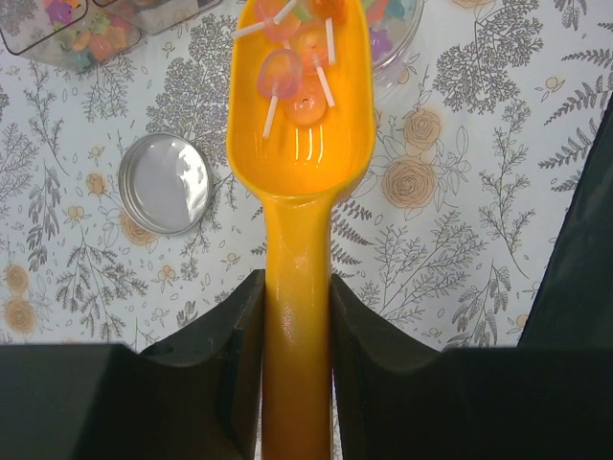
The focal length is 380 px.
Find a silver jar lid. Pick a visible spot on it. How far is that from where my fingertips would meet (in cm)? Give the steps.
Where the fingertips would meet: at (295, 279), depth ≈ 14.9 cm
Silver jar lid: at (165, 181), depth ≈ 33.0 cm
Forward = object depth - fingertip depth = 33.0 - 14.9 = 18.1 cm
Right of the fingertips ≈ -11.6 cm
Down from the fingertips ≈ -6.4 cm
Total distance = sqrt(forward^2 + right^2 + down^2) = sqrt(18.1^2 + (-11.6)^2 + (-6.4)^2) = 22.4 cm
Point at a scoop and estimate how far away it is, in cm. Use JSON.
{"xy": [307, 168], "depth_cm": 15.7}
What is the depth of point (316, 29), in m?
0.166
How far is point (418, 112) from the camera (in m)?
0.279
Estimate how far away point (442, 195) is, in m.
0.285
